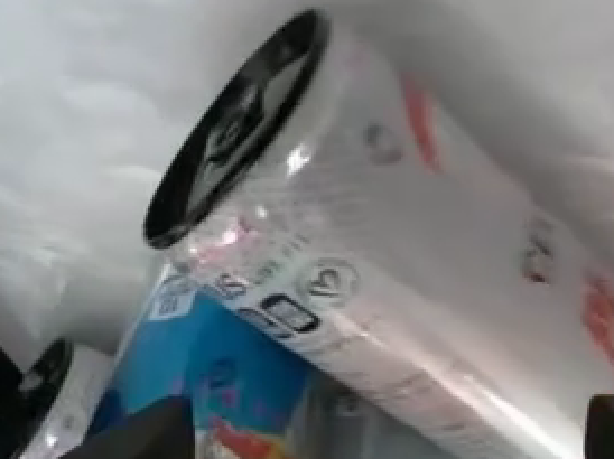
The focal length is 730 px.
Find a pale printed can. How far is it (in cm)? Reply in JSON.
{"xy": [339, 213], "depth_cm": 12.4}
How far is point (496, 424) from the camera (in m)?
0.15
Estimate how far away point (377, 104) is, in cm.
12.7
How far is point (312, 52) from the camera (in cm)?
12.6
